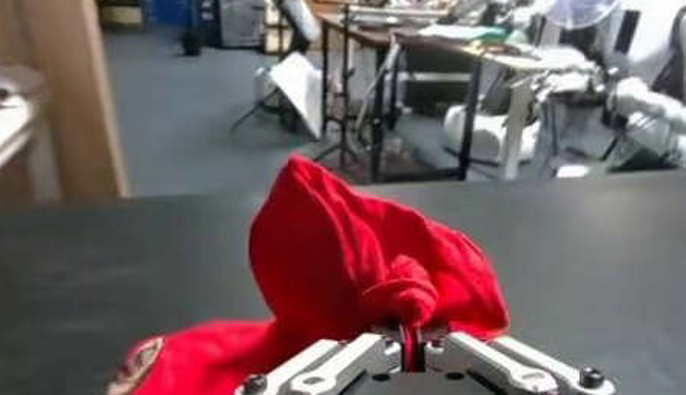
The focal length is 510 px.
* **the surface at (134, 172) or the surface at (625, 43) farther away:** The surface at (134, 172).
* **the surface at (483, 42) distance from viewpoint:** 1.81 meters.
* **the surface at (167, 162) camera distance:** 2.86 meters.
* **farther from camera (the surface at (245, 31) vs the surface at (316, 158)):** The surface at (245, 31).
